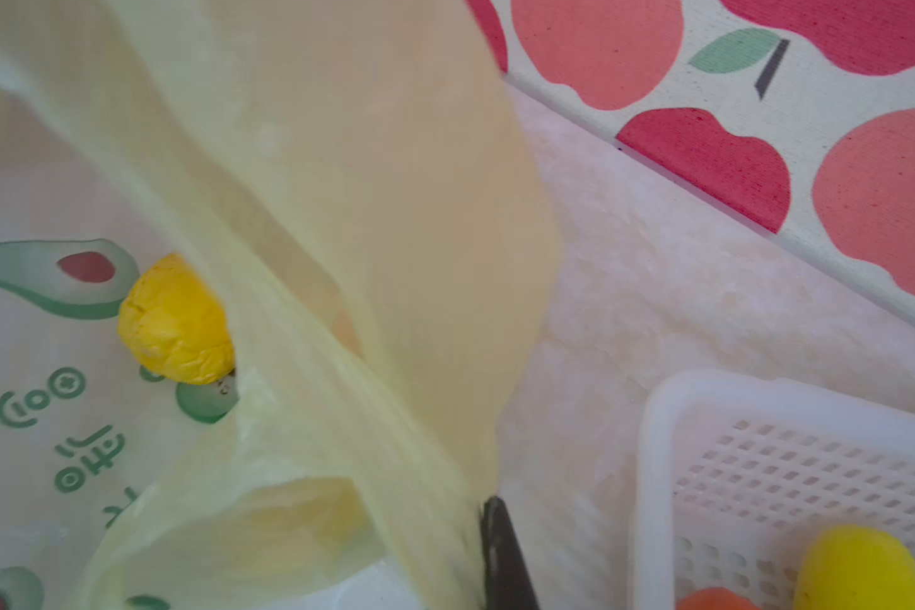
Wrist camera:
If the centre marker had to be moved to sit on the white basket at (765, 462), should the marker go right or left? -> right
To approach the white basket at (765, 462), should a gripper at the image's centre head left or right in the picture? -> right
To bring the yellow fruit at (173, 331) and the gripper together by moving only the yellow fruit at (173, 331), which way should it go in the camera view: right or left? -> right
